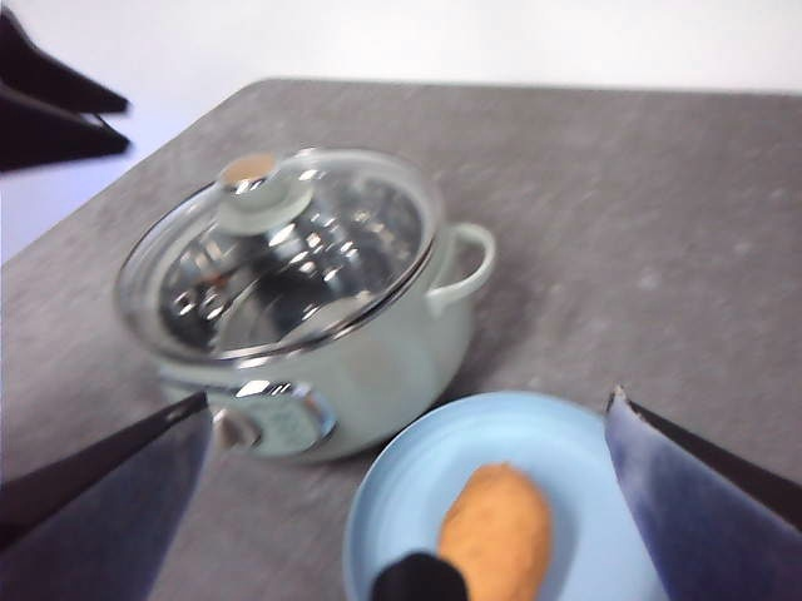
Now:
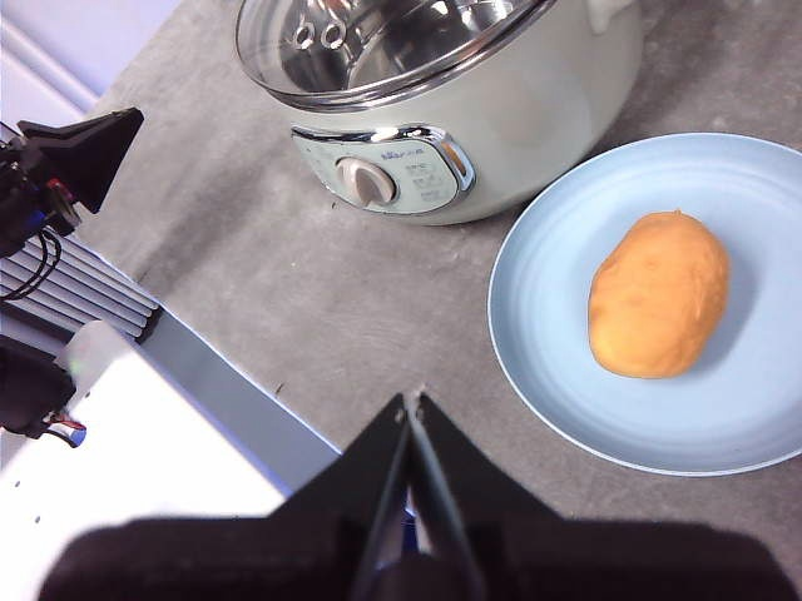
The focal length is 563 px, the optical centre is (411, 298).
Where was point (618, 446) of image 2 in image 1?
out of view
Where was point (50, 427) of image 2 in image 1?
out of view
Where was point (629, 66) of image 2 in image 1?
[463, 336]
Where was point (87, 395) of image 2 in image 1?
out of view
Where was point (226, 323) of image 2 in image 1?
hidden
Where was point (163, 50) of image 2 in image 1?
[30, 265]
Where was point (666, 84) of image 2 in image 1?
[493, 347]
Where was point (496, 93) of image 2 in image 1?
[356, 359]
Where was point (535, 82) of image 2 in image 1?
[388, 351]
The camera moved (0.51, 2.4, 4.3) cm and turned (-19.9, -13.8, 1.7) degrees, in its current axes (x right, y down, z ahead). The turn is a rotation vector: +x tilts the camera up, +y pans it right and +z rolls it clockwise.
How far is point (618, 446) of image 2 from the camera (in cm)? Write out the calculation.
Same point in image 1: out of view, so can't triangulate
Depth by eye ≈ 29.1 cm
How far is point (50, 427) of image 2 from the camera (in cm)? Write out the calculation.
Same point in image 1: out of view, so can't triangulate
Depth by eye ≈ 48.2 cm
